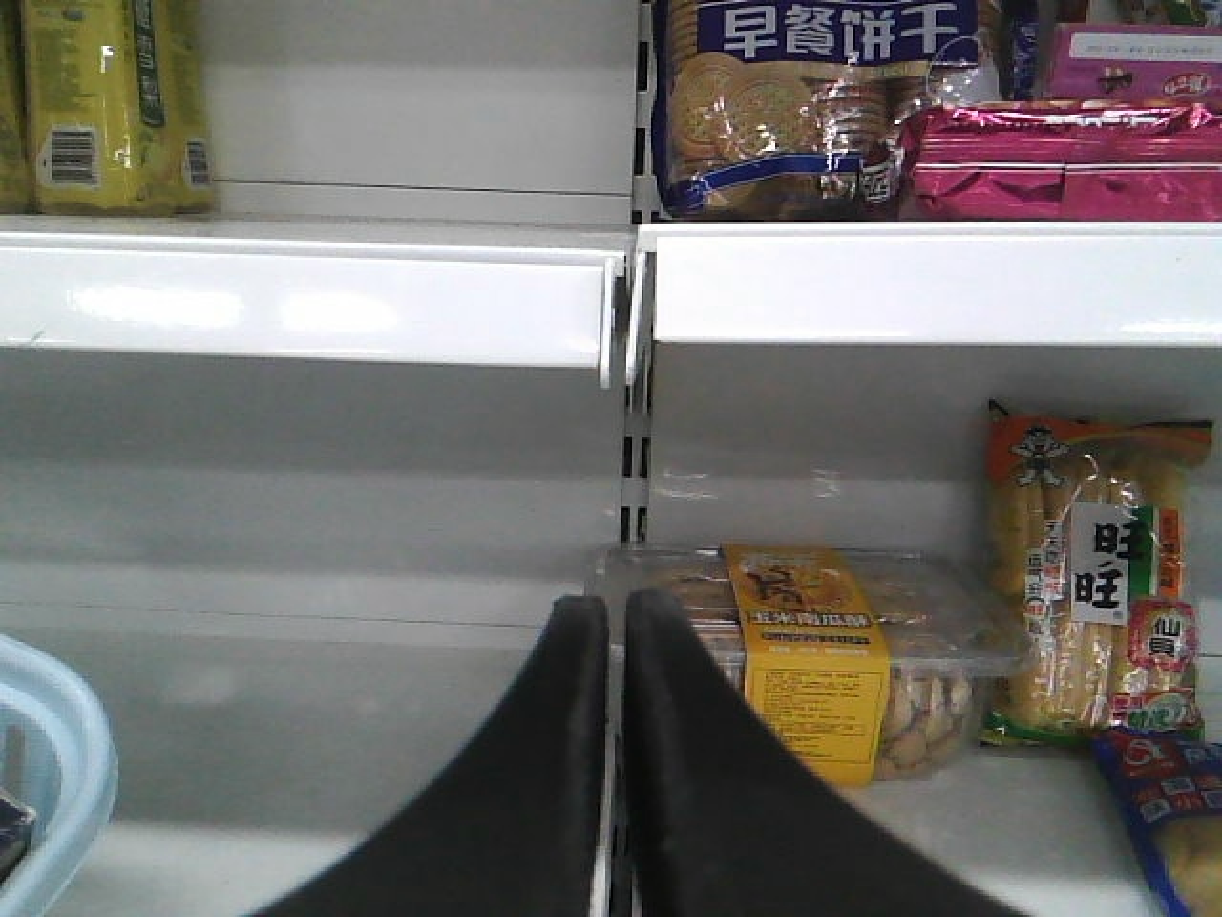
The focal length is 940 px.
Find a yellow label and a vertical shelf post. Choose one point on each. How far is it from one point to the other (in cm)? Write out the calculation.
Yellow label: at (802, 660), depth ≈ 48.1 cm
Vertical shelf post: at (631, 402), depth ≈ 62.6 cm
Difference in the image plane ≈ 15.9 cm
Depth difference = 62.6 − 48.1 = 14.5 cm
Total distance = √(difference in the image plane² + depth difference²) = √(15.9² + 14.5²) = 21.5 cm
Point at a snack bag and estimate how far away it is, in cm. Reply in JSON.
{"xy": [1100, 583], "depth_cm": 56.0}
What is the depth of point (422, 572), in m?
0.663
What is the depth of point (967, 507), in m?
0.625
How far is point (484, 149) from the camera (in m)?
0.592
